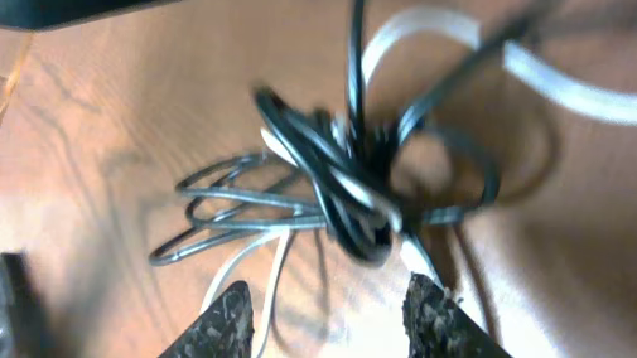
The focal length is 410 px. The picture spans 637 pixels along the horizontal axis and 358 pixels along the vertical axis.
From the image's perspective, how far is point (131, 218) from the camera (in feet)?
1.040

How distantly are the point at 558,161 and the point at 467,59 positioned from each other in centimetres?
5.3

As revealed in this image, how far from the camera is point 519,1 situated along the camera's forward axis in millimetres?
160

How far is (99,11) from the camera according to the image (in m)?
0.105

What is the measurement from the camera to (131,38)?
1.318ft

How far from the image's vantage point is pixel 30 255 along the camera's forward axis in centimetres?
43.7

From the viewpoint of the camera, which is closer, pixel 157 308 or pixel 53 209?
pixel 157 308

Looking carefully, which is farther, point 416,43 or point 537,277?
point 416,43

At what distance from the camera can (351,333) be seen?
0.572ft

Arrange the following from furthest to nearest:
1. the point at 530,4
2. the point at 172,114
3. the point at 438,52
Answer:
1. the point at 172,114
2. the point at 438,52
3. the point at 530,4

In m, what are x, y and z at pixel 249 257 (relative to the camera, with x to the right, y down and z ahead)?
(-0.038, 0.043, 0.224)

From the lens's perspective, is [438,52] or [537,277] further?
[438,52]

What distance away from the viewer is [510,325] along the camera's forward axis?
137 mm

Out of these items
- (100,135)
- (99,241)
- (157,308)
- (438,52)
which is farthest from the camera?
(100,135)

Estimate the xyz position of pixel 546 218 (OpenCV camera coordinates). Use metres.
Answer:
(0.077, 0.013, 0.137)

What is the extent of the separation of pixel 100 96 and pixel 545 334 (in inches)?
17.12

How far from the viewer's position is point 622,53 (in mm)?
133

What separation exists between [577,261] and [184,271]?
0.697ft

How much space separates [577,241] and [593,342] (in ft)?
0.098

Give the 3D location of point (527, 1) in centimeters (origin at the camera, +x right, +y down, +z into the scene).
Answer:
(8.2, -6.9, 15.7)

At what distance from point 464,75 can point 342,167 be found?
0.066m

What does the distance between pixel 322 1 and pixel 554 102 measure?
14.3 cm

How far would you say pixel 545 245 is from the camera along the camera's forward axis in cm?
13.6
